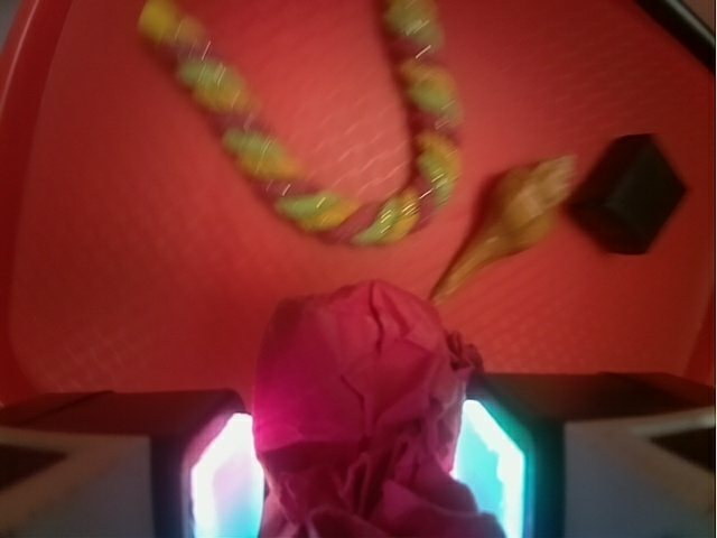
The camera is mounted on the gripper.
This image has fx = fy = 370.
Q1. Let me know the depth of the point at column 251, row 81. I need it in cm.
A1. 14.8 centimeters

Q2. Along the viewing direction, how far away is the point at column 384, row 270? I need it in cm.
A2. 17.1 centimeters

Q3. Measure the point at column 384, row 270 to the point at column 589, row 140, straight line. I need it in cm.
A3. 12.2 centimeters

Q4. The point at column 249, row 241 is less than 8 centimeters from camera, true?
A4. nope

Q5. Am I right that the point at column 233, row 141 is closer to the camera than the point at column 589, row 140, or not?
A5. yep

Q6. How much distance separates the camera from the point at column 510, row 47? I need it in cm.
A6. 16.1 centimeters

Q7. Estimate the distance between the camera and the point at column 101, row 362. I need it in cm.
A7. 16.1 centimeters

